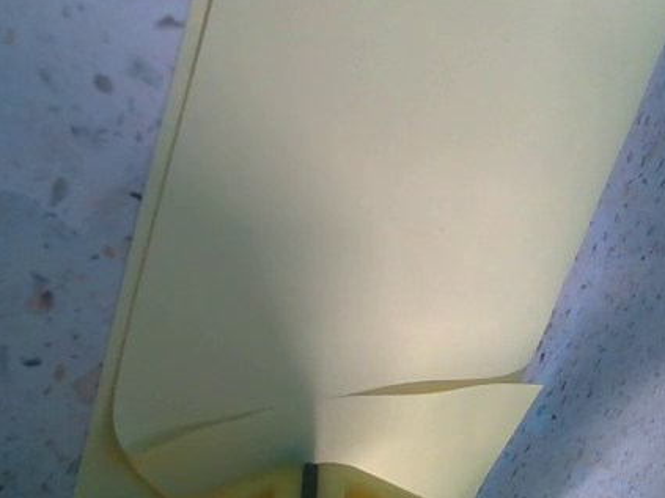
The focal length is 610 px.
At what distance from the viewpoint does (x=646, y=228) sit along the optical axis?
0.160m

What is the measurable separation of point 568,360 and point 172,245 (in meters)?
0.124

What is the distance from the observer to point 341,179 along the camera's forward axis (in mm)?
75

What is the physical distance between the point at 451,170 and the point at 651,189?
8.5 cm

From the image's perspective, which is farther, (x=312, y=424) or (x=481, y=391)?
(x=481, y=391)

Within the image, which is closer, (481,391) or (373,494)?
(373,494)

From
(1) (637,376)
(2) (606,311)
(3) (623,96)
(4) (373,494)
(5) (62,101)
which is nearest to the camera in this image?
(5) (62,101)

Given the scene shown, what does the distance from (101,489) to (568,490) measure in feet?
0.593

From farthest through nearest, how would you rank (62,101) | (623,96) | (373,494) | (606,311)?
(606,311), (623,96), (373,494), (62,101)

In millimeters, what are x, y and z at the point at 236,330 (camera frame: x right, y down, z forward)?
(-11, 10, 72)

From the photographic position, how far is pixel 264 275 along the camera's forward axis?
0.072 m

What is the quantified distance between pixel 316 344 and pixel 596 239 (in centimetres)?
8.4

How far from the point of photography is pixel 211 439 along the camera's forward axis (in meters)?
0.076

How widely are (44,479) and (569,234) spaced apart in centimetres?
10.7

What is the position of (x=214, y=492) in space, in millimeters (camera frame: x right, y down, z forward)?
(-15, 32, 78)

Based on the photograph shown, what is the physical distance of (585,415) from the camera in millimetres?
185

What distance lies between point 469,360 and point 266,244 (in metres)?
0.062

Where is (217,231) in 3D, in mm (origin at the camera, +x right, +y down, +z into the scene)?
(-12, -2, 65)

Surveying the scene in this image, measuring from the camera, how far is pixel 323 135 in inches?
2.79

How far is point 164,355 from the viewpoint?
6.6 cm

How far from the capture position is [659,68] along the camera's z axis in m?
0.129

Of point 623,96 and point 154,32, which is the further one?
point 623,96

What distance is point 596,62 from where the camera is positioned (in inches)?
4.30
